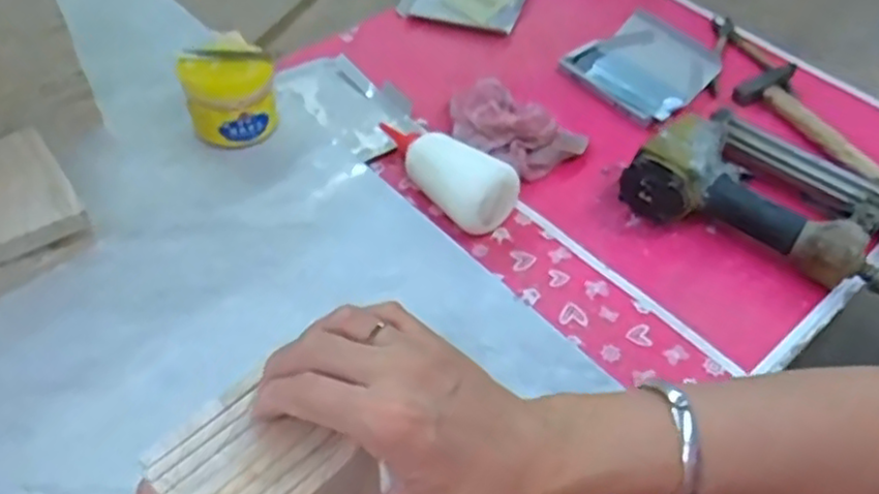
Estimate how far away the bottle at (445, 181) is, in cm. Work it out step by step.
Opposite edges: (379, 124), (520, 191)
Actual size ≈ 13.7 cm
Size in pixels = √((520 − 379)² + (191 − 124)²) = 156 px
Focal length ≈ 730 px
Depth = focal length × actual size ÷ size in pixels = 730 × 13.7 ÷ 156 = 64.1 cm
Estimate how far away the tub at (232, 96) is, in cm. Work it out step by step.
Opposite edges: (229, 31), (229, 149)
Actual size ≈ 10.4 cm
Size in pixels = 149 − 31 = 118 px
Depth = focal length × actual size ÷ size in pixels = 730 × 10.4 ÷ 118 = 64.3 cm
